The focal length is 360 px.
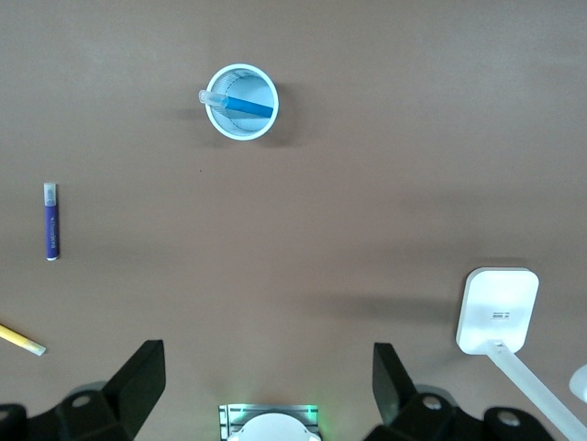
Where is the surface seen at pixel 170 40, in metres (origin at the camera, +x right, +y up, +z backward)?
(-0.179, 0.257, -0.501)

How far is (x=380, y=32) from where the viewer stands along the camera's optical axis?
0.499 meters

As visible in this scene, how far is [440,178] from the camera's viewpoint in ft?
1.844

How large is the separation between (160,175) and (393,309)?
0.455 m

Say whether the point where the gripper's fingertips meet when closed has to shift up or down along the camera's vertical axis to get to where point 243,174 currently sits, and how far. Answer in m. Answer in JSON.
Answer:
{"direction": "up", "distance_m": 0.135}

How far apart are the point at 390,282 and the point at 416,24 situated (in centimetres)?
40.2

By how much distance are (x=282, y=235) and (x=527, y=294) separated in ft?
1.423

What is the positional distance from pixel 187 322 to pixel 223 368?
0.380 feet

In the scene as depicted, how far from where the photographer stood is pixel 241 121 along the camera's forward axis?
52.7 cm

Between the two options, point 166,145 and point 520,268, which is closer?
point 166,145

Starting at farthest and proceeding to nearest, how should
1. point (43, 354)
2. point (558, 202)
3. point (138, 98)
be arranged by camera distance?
point (43, 354)
point (558, 202)
point (138, 98)

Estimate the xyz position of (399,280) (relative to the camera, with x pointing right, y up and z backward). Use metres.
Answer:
(0.180, -0.102, -0.615)

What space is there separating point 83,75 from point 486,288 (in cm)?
72.1

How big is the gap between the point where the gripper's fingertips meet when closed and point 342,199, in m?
0.428

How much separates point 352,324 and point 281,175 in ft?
0.982

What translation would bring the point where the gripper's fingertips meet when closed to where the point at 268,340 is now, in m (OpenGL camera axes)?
(-0.040, -0.157, -0.487)

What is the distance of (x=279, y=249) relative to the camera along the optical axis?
0.597 m

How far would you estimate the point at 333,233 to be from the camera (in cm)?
58.9

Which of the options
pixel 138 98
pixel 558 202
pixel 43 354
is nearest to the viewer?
pixel 138 98

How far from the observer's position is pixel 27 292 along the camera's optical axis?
61.9 cm

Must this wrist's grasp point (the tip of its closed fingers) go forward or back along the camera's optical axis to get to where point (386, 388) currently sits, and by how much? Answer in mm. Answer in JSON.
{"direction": "back", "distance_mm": 38}

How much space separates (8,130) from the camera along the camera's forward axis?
53.7 cm

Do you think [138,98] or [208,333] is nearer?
[138,98]

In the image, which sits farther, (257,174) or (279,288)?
(279,288)

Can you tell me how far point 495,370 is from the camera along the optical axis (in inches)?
26.45

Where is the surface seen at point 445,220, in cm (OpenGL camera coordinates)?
(24.6, 0.3, -58.3)

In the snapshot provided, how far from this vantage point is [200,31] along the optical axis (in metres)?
0.498
